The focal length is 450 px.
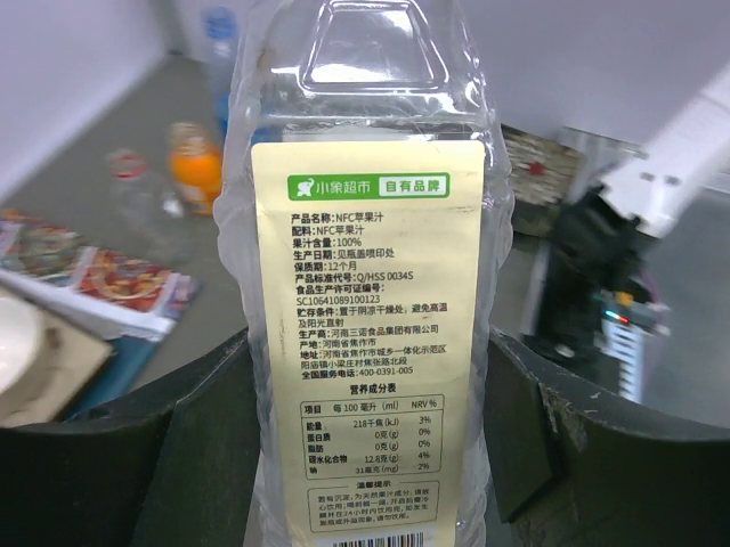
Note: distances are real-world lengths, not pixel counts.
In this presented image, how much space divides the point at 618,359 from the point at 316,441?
474 millimetres

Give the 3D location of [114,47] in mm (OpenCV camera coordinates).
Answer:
(-429, -380, 737)

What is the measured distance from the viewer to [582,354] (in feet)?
1.58

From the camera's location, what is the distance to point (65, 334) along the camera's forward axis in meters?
0.47

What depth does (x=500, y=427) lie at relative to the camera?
0.11 meters

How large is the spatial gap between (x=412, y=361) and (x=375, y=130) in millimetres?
55

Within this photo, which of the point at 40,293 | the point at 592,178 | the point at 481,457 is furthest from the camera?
the point at 592,178

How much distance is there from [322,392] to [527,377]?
1.92 inches

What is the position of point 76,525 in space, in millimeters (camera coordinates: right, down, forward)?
(-37, 32, 55)

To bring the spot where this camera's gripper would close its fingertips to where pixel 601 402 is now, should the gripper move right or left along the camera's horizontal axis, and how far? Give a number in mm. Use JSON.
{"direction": "right", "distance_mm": 41}

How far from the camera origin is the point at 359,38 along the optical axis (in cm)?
10.0

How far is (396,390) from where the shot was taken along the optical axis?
0.11m

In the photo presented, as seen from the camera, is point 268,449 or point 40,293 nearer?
point 268,449

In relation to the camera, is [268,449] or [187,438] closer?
[187,438]

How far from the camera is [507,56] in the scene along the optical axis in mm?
644

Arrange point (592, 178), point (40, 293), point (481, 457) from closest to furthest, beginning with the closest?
point (481, 457)
point (40, 293)
point (592, 178)

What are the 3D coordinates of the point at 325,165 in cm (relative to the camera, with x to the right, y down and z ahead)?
(-1.0, -2.3, 9.4)

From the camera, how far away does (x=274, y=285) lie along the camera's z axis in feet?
0.33

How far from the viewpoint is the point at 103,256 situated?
538mm

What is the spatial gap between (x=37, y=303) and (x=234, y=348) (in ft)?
1.69

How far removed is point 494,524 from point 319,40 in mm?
428

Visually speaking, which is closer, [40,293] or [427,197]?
[427,197]

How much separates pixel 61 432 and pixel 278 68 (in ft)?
0.26

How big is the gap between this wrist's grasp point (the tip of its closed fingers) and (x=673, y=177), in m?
0.35

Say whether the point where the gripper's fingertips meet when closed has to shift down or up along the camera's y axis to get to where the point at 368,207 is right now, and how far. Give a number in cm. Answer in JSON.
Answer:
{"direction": "up", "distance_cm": 3.4}

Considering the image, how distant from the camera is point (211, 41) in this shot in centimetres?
48.6

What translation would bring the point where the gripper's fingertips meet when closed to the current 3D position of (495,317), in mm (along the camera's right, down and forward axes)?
(144, 31, 370)
